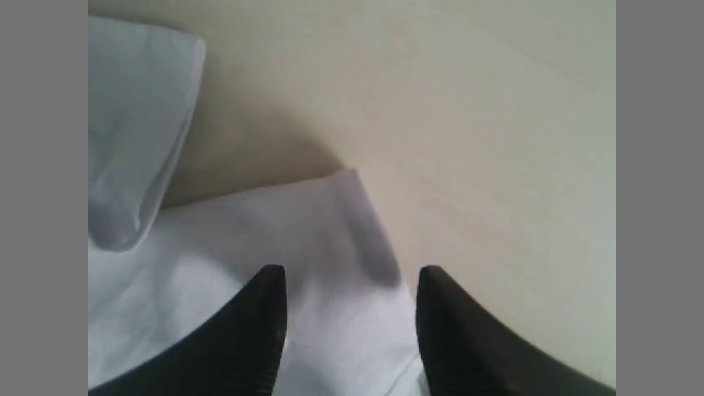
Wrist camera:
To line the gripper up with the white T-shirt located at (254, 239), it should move 3 cm to the left and 0 cm up.
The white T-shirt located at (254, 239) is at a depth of 14 cm.
